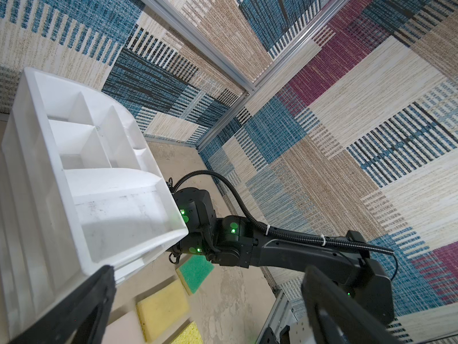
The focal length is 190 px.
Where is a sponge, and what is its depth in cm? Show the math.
Position in the image: (196, 269)
Edges: (184, 262), (202, 281)
Size in the image = sqrt((202 - 184)^2 + (281 - 262)^2) = 26 px
Actual size ≈ 7.2 cm
Depth = focal length * actual size / size in the image = 190 * 7.2 / 26 = 52.6 cm
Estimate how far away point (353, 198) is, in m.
0.679
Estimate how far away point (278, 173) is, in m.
0.826
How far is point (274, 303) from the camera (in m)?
0.707
